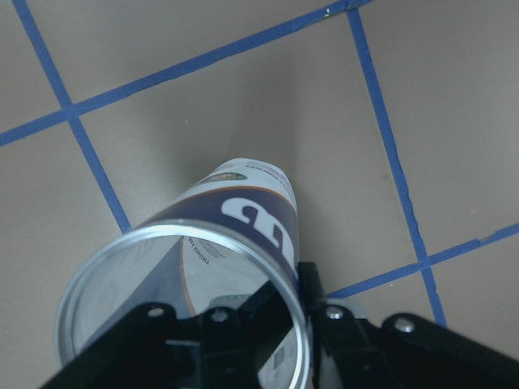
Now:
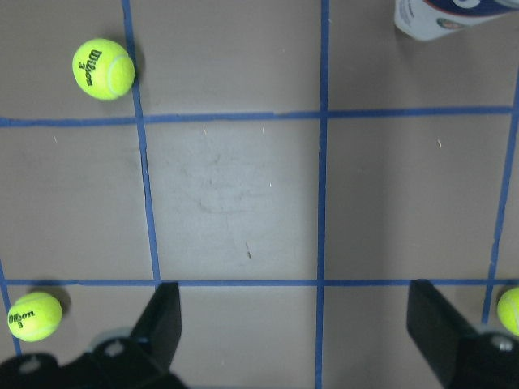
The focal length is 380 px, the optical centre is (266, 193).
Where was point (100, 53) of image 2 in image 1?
out of view
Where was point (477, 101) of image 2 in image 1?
[369, 272]
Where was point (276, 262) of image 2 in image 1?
out of view
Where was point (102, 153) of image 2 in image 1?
out of view
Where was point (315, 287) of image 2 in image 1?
out of view
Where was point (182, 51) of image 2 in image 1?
out of view
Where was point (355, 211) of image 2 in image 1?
out of view
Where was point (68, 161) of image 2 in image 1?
out of view
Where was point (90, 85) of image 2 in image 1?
out of view
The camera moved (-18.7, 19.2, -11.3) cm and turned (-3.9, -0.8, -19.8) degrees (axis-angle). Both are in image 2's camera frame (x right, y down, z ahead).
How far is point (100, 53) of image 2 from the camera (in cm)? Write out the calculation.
In image 1: out of view, so can't triangulate
Depth ≈ 42.3 cm
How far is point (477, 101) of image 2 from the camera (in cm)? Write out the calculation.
In image 1: (369, 272)
Lens distortion: small
With the camera's turn undone = (369, 272) rotated by (3.9, 0.8, 19.8) degrees = (345, 277)
Disparity in y = 277 - 101 = 176 px
Pixels from centre = 277 - 193 = 84 px
Depth = (focal length · move down - pixels from centre · move ahead) / disparity = (380 · 19.2 - 84 · (-11.3)) / 176 = (7296 - (-949.2)) / 176 = 8245.2 / 176 = 46.8 cm
